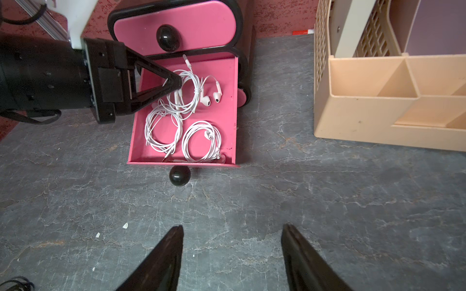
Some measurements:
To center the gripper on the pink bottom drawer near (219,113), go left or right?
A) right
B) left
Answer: B
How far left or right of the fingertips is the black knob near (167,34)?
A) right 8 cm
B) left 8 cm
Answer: B
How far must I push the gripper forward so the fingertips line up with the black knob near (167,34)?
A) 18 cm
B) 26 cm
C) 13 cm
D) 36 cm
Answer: A
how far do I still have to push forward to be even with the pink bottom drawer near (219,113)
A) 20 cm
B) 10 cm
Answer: A
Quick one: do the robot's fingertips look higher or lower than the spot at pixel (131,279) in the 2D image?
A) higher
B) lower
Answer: A
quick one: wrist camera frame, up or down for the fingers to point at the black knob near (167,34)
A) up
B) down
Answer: A
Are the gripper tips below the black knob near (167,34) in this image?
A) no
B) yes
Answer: B
